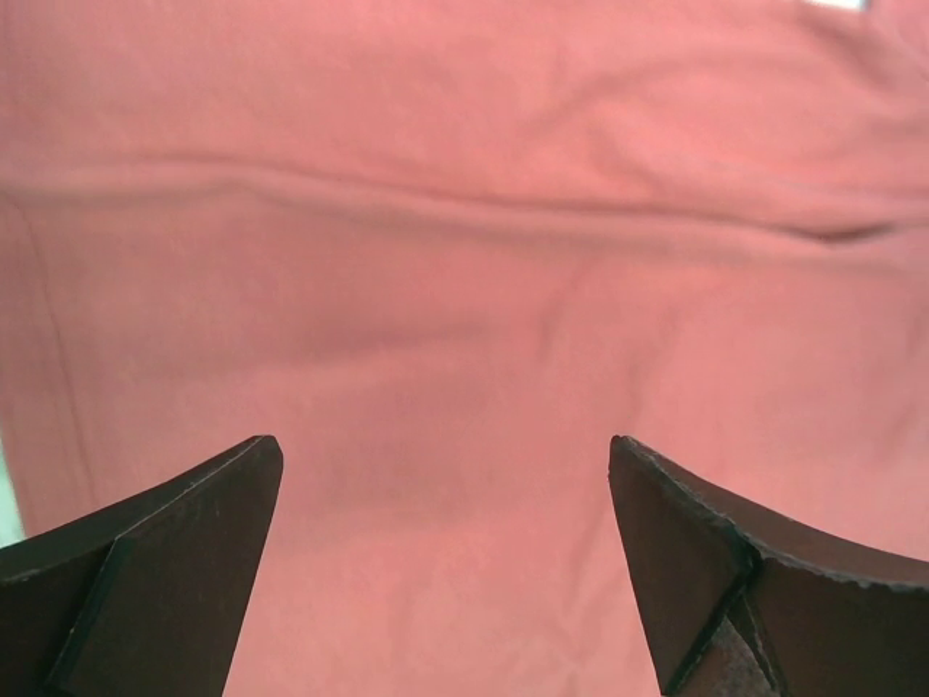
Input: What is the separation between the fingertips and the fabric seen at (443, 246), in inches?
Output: 4.6 inches
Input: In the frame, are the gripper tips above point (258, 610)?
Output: yes
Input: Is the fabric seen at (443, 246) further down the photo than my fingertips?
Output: no
